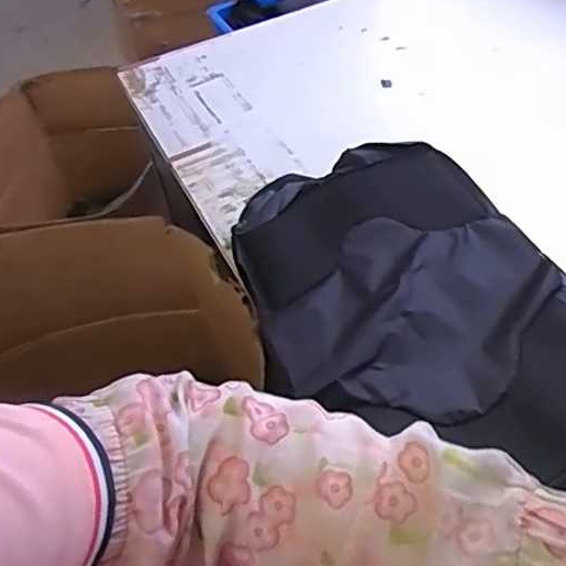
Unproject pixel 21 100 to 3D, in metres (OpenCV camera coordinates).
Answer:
(-0.565, -0.398, 1.407)

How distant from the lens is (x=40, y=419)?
311 mm

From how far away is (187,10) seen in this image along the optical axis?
1.478 meters

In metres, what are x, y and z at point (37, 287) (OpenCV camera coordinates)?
(-0.384, 0.002, 1.062)

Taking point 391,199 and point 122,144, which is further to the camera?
point 122,144

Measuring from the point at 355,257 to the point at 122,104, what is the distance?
105.7cm

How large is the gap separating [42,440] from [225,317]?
0.775 meters

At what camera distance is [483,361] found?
596mm

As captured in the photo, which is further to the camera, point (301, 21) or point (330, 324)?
point (301, 21)

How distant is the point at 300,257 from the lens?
69.3cm

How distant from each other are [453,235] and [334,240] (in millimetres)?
128

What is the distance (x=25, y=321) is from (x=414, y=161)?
0.700m

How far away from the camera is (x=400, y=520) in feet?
0.959

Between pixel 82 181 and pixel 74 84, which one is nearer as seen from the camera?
pixel 74 84

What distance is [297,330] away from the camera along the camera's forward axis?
0.631 meters

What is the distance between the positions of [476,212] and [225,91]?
44.9 cm

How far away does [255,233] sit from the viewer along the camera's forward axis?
2.330ft

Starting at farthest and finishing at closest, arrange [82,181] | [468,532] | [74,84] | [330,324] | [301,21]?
[82,181], [74,84], [301,21], [330,324], [468,532]

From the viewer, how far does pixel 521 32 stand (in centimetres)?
96.6

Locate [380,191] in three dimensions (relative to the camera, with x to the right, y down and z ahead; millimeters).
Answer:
(112, -105, 723)

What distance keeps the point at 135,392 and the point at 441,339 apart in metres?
0.351

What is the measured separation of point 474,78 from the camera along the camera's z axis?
91.9 cm

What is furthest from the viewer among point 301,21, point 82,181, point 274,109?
point 82,181
